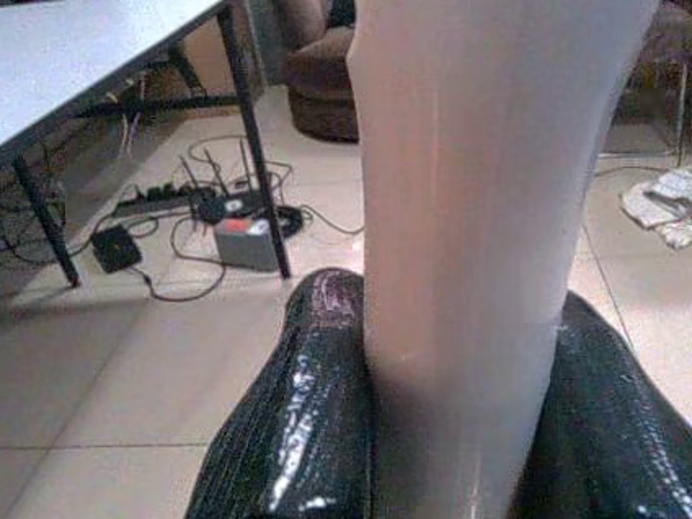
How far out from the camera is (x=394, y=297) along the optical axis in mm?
63

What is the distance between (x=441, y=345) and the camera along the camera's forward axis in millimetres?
62

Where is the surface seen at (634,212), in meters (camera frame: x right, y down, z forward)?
(0.650, -0.104, 1.456)

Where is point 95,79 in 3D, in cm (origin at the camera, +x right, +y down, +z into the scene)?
(-28.7, -20.7, 77.4)

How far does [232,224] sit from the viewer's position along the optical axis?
1520mm

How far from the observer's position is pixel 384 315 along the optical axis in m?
0.065

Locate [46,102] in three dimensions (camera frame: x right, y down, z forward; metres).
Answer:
(-0.318, -0.168, 0.721)

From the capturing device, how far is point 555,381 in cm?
7.4

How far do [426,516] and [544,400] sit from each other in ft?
0.064

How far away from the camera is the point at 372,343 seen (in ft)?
0.228

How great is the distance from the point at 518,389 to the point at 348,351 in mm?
19

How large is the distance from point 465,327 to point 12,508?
3.823ft

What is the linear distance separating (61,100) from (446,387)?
0.750 metres

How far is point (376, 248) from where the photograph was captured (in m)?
0.064

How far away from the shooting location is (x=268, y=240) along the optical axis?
1463 mm

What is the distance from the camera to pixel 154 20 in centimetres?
101.9
